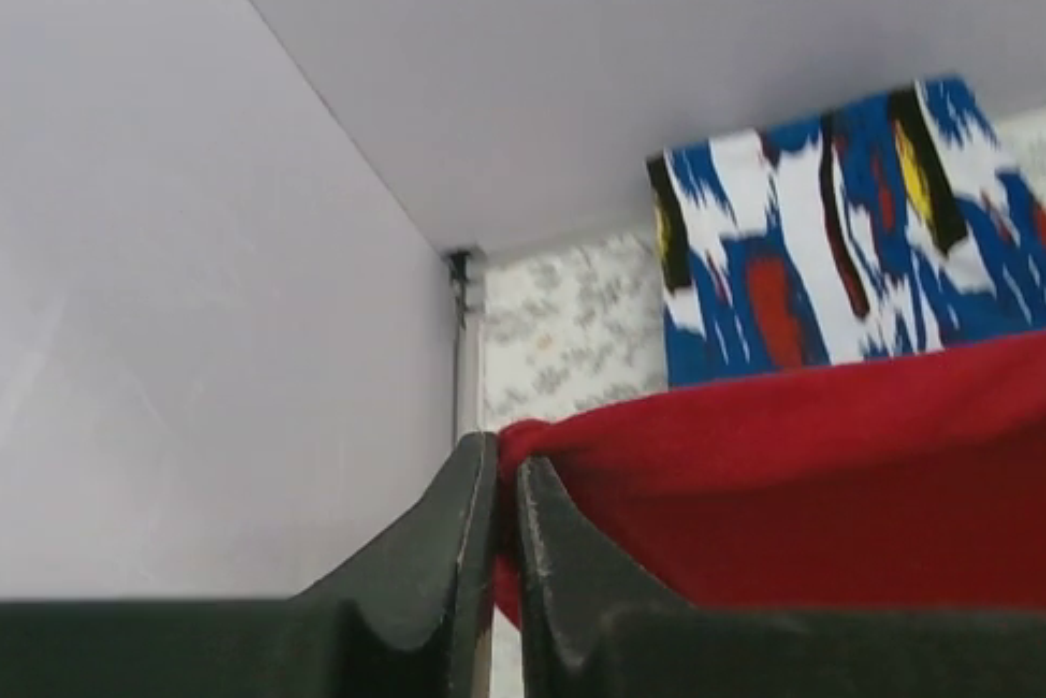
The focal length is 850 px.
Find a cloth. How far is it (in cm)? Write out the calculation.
Location: (873, 228)
Edges: (661, 269), (1032, 194)
Size in the image = √((1032 − 661)² + (269 − 194)²) = 379 px
Actual size ≈ 22.2 cm
Distance from the camera = focal length × actual size ÷ size in the image = 850 × 22.2 ÷ 379 = 49.8 cm
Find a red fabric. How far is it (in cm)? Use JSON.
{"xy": [1029, 471], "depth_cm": 20.4}
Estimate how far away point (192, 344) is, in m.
0.40
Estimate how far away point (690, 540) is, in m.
0.20
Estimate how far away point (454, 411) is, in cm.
67.2
